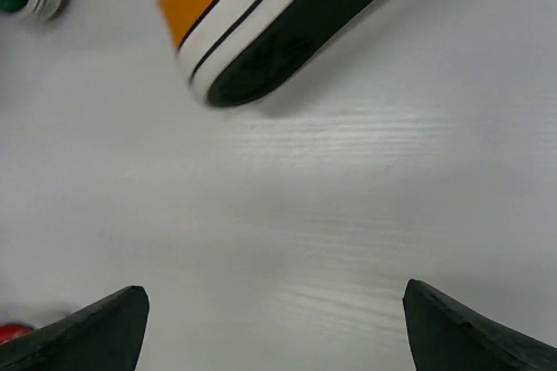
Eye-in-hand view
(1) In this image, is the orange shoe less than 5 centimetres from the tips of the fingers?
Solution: no
